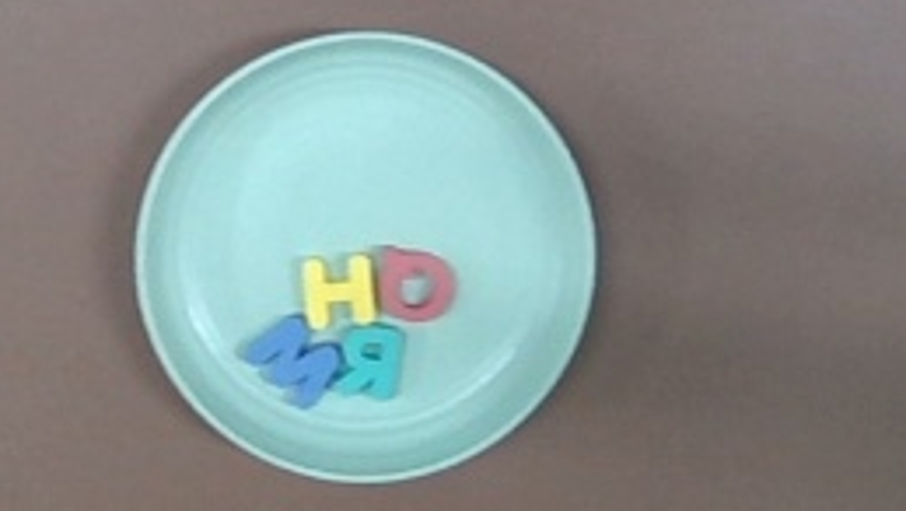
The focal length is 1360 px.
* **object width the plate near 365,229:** 0.199 meters.
